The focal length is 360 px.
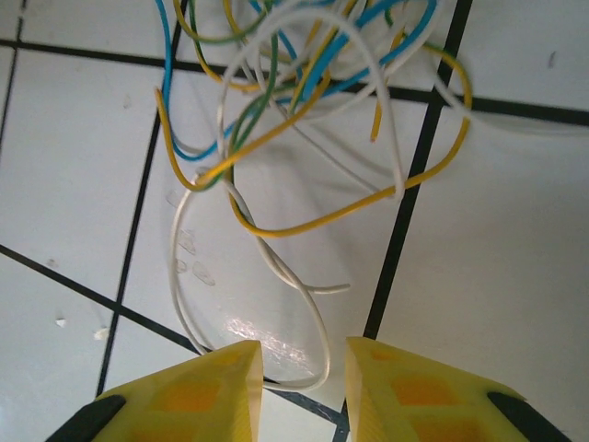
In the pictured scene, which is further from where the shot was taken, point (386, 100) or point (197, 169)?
point (197, 169)

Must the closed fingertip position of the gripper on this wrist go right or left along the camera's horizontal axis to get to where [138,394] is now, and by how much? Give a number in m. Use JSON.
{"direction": "left", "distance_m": 0.030}

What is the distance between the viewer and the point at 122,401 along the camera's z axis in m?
0.063

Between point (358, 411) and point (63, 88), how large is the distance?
0.586 ft

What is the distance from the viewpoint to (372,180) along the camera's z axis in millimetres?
109

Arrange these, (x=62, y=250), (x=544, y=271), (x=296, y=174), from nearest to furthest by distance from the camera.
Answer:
(x=544, y=271) → (x=296, y=174) → (x=62, y=250)

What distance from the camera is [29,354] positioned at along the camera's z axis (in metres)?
0.171

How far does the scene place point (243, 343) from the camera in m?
0.087

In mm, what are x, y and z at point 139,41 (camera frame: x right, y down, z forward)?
(-63, -74, 146)

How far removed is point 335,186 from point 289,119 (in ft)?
0.085

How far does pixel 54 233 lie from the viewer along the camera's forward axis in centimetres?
16.5

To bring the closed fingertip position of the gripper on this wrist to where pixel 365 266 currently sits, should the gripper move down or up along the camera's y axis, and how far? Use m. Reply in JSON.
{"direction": "up", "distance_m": 0.022}

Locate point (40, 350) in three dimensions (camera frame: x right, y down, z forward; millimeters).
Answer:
(-118, 58, 168)

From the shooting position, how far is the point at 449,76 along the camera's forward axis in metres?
0.101

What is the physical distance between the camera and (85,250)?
15.7cm

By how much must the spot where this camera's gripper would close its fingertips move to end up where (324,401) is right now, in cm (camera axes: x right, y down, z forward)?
(0.7, 2.1, 2.1)

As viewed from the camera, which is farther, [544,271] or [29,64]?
[29,64]

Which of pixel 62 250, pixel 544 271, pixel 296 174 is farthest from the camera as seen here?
pixel 62 250

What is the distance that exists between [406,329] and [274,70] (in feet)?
0.287

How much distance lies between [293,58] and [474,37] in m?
0.054

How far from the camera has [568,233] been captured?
0.295 feet

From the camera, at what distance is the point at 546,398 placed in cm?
9.1

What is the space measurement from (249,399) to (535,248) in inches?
3.13

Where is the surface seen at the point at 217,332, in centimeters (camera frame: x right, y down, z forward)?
(-2.7, 3.9, 13.0)

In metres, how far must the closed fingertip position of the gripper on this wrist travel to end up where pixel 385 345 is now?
0.022

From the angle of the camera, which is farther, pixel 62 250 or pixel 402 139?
pixel 62 250
